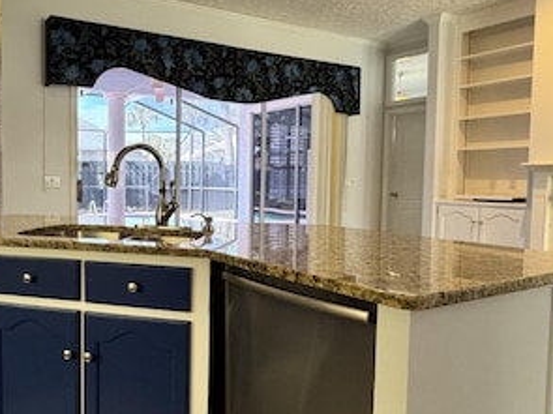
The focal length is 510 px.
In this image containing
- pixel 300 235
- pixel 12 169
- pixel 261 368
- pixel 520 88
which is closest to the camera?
pixel 261 368

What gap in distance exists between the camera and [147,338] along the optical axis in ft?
5.54

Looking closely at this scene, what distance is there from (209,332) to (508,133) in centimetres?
519

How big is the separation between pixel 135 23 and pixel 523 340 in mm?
4205

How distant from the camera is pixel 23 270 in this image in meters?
1.70

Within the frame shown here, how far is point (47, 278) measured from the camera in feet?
5.56

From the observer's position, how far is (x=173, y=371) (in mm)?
1686

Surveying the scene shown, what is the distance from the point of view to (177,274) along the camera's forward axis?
166 centimetres

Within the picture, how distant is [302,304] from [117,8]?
400cm

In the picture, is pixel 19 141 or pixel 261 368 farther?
pixel 19 141

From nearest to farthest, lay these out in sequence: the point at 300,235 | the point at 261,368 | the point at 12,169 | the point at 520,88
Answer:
1. the point at 261,368
2. the point at 300,235
3. the point at 12,169
4. the point at 520,88

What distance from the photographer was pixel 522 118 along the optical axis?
5.98 m

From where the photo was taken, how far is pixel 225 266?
1.67 metres

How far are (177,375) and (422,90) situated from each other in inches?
226

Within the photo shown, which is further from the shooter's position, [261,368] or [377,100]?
[377,100]

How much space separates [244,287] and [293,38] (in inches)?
191

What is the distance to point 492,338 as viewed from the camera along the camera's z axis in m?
1.34

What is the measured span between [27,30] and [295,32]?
3.03 m

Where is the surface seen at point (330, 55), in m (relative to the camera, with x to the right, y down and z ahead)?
(0.55, -1.77, 6.34)

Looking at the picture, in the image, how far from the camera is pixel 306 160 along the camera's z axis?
655 cm

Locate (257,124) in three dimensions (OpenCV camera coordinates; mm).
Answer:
(-304, -1059, 6732)

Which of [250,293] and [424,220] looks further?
[424,220]

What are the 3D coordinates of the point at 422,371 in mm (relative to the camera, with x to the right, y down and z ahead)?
(283, 342, 1172)
